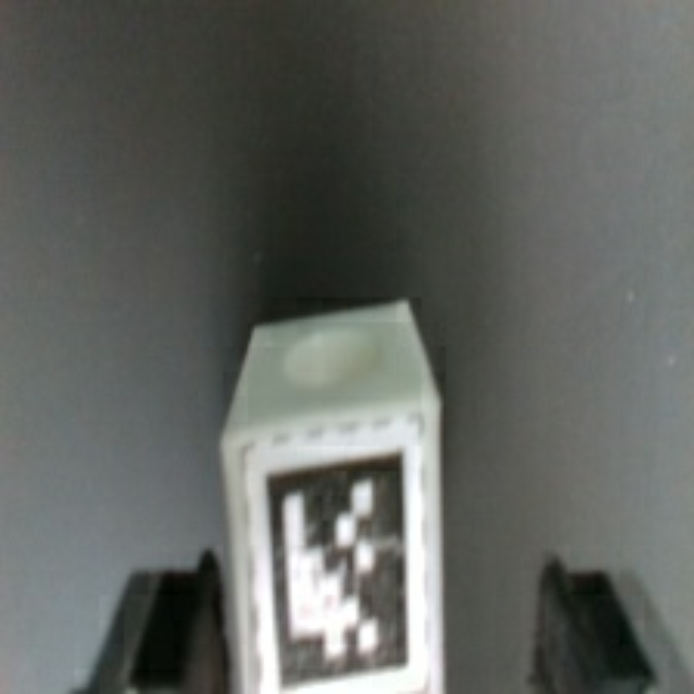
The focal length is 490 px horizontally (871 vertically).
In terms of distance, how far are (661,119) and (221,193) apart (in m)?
0.083

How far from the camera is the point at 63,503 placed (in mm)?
101

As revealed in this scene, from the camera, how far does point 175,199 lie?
9.2cm

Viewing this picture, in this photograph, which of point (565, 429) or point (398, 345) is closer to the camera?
point (398, 345)

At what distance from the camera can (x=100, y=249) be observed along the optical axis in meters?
0.093

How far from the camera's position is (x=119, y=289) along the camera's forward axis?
0.095 meters

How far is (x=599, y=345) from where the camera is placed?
0.099 meters

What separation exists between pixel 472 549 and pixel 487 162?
1.84 inches

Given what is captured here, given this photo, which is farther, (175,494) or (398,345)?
(175,494)

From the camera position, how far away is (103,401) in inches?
3.87

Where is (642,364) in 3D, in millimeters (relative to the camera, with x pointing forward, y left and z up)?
(100, -59, -3)

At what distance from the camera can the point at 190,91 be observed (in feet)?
0.291

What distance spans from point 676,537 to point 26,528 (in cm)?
13.9

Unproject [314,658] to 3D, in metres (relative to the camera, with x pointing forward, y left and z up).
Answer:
(0.081, 0.006, -0.030)

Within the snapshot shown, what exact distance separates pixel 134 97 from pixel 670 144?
0.326 feet

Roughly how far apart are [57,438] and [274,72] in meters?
0.060

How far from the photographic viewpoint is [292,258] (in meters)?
0.095

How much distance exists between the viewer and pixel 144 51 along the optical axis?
87 millimetres

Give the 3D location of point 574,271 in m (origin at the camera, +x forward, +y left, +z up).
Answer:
(0.096, -0.044, 0.008)
